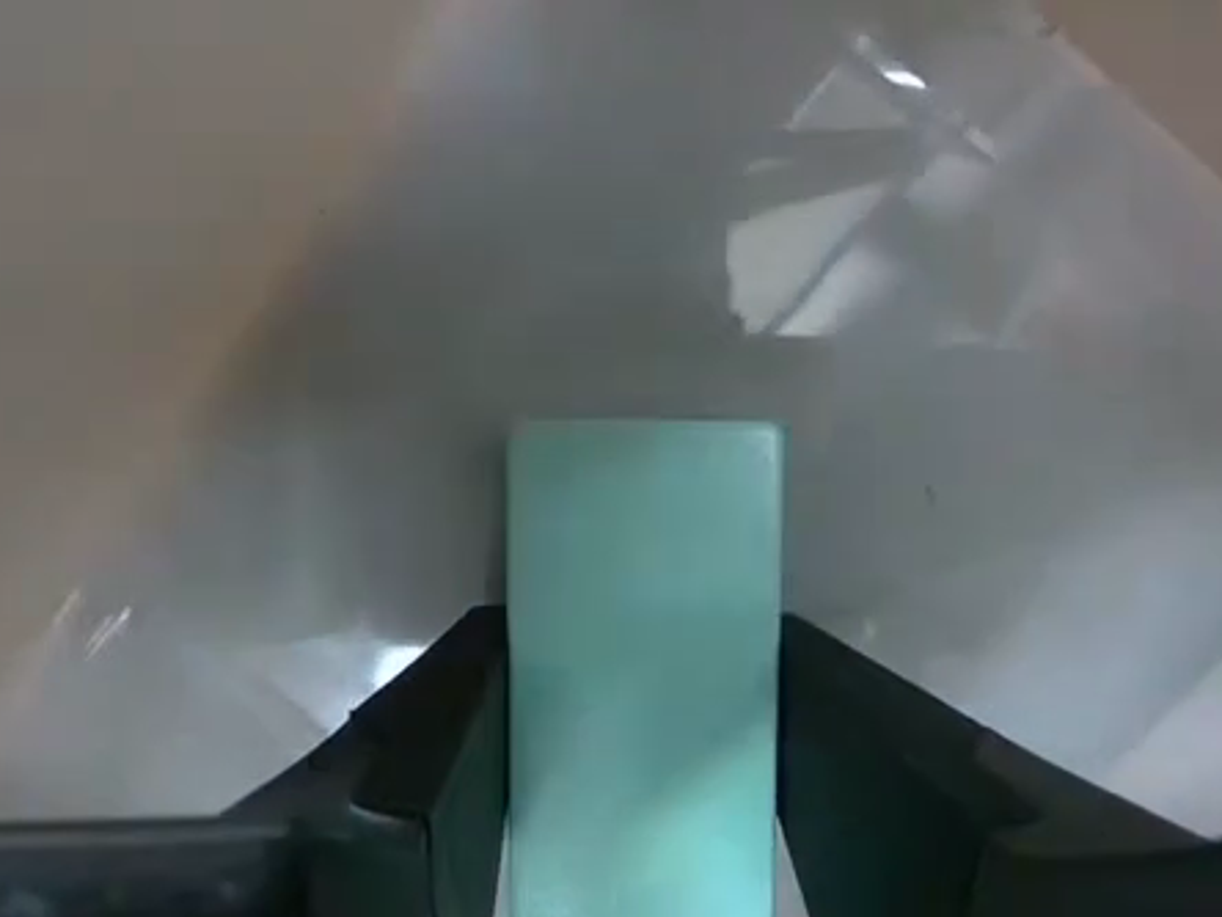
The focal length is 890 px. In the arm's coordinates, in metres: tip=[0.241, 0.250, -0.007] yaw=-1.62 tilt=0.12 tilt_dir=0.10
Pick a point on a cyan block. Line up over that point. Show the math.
Cyan block: at (642, 662)
Going straight down, the gripper lands at: (660, 658)
Offset right in the picture ≈ -0.003 m
Offset up in the picture ≈ 0.005 m
Picture right, in the arm's axes = (cos(yaw), sin(yaw)) = (cos(-1.62), sin(-1.62)) = (-0.049, -0.999)
Picture up, in the arm's axes = (-sin(yaw), cos(yaw)) = (0.999, -0.049)
Move = offset right × picture right + offset up × picture up = -0.003 × (-0.049, -0.999) + 0.005 × (0.999, -0.049) = (0.005, 0.003) m
Target = tip + move = (0.241, 0.250) + (0.005, 0.003) = (0.246, 0.253) m
Distance to move = √(0.005² + 0.003²) = 0.006 m
Lined up before the move (within 0.02 m)? 0.006 < 0.02, so yes
